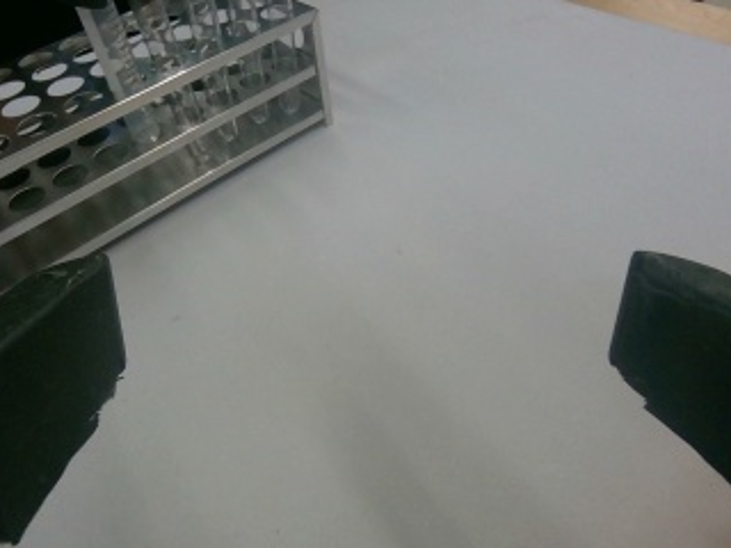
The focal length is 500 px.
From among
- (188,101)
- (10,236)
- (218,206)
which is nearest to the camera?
(10,236)

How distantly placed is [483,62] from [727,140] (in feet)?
0.52

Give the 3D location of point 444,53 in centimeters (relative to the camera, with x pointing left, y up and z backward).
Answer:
(-5.8, 16.5, -37.5)

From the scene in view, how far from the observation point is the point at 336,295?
0.23 meters

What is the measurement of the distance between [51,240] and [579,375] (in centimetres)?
25.7

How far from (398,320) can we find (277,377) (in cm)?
5.9

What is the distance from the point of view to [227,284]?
0.24 meters

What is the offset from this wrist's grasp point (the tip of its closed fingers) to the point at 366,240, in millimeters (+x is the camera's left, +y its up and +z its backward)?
(1, 23, -144)

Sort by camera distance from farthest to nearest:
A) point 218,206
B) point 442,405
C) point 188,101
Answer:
1. point 218,206
2. point 188,101
3. point 442,405

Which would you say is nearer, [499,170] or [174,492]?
[174,492]

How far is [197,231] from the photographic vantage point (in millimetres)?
269

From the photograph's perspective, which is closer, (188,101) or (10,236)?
(10,236)

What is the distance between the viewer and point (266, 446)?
190 mm

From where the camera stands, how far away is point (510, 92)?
33.4cm

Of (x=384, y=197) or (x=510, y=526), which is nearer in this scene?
(x=510, y=526)

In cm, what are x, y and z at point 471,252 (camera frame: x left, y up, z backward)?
(-5.1, 1.1, -24.7)

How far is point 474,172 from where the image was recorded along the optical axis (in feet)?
0.94

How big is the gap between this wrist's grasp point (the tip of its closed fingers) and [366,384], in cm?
10.0

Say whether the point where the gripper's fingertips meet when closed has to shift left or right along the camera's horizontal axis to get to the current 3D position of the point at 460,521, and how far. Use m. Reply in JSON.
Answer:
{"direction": "right", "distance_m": 0.031}

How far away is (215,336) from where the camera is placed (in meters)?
0.22

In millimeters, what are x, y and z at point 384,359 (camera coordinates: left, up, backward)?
(-8, -36, -211)

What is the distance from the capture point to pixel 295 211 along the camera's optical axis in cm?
27.4

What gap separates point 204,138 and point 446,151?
0.467 feet

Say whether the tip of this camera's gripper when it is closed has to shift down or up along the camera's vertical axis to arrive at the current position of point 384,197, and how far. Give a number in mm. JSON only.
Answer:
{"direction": "up", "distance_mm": 49}

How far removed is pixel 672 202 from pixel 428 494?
19.2 cm

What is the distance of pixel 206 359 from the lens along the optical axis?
0.711ft

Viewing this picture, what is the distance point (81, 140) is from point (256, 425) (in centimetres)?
18.1
